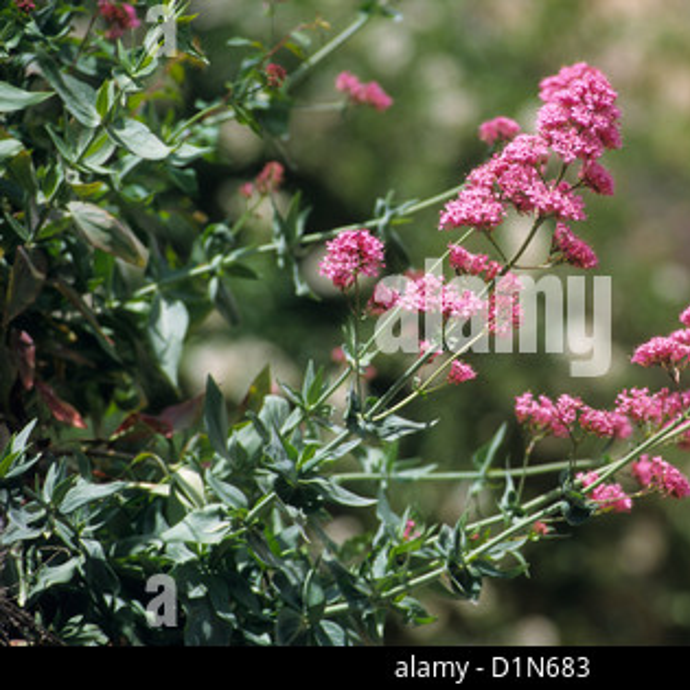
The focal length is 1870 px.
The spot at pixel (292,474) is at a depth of 736 millimetres.
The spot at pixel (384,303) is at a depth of 777 millimetres.
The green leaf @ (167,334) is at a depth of 865 millimetres.
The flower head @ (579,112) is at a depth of 751 millimetres.
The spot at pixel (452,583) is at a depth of 764 millimetres.
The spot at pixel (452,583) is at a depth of 764 millimetres.
